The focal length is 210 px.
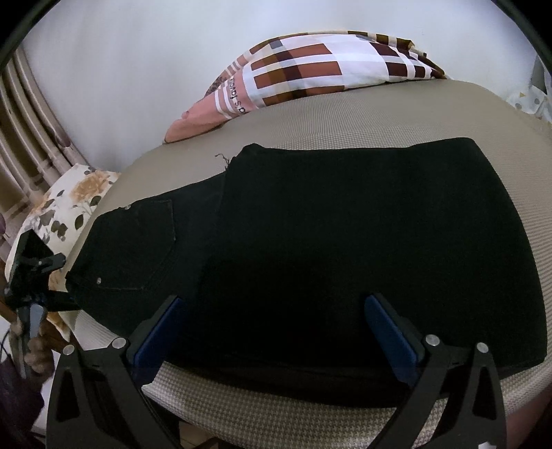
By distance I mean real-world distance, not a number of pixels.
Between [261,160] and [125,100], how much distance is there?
30.44 inches

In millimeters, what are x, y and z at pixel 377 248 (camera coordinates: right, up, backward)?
(64, -9, -120)

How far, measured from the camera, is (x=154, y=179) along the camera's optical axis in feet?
1.289

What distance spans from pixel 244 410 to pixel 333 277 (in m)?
0.099

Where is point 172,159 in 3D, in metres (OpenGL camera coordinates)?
(-0.233, 0.169, -0.423)

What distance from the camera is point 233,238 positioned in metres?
0.161

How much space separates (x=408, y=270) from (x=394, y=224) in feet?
0.109

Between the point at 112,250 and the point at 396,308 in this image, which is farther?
the point at 112,250

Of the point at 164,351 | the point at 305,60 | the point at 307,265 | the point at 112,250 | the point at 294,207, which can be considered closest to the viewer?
the point at 164,351

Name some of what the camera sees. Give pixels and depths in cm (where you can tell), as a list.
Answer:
- back pocket (138, 242): 19.9 cm
- checked pillow (310, 73): 31.2 cm
- bed (379, 114): 24.0 cm
- floral pillow (66, 207)

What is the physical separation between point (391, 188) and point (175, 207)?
205 mm

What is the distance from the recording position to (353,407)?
0.251 feet

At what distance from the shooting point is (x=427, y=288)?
0.094 m

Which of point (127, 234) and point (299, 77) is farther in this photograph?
point (299, 77)

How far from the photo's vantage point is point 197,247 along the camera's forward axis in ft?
0.556

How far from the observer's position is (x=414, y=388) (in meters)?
0.042

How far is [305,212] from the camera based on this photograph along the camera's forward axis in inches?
5.95

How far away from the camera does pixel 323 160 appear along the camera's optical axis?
0.172 m
